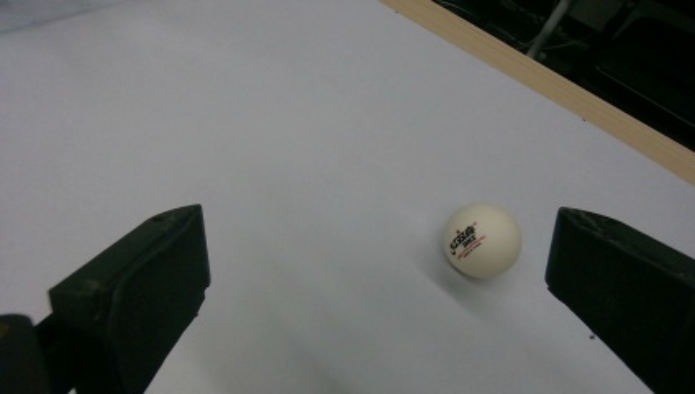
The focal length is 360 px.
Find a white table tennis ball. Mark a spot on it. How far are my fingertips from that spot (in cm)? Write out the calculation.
Where the fingertips would meet: at (375, 217), depth ≈ 11.2 cm
White table tennis ball: at (484, 232), depth ≈ 17.4 cm
Ahead = object depth - fingertip depth = 17.4 - 11.2 = 6.2 cm
Right of the fingertips ≈ 5.8 cm
Down from the fingertips ≈ 1.1 cm
Distance = √(ahead² + right² + down²) = √(6.2² + 5.8² + 1.1²) = 8.6 cm
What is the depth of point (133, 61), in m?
0.257
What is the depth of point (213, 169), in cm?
21.4
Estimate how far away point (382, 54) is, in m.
0.309
